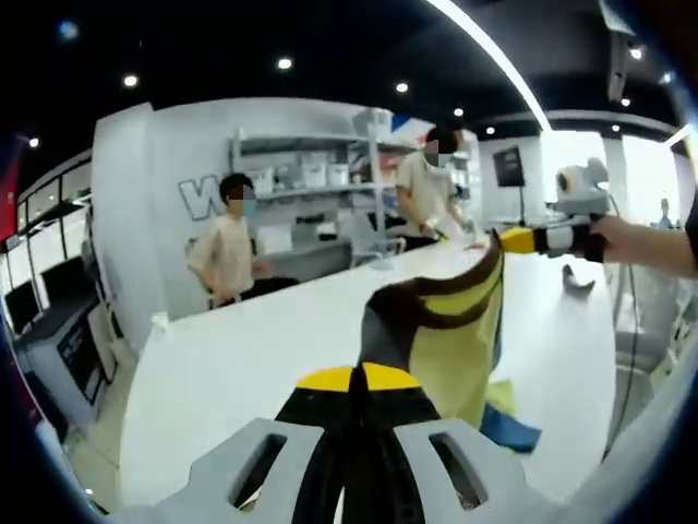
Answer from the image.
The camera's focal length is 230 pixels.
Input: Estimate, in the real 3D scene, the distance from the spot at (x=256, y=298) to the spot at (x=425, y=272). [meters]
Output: The distance is about 0.76 metres.
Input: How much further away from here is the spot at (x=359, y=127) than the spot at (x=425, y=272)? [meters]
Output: by 1.61 metres
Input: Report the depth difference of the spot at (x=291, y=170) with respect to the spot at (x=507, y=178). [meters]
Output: Approximately 0.57 metres.
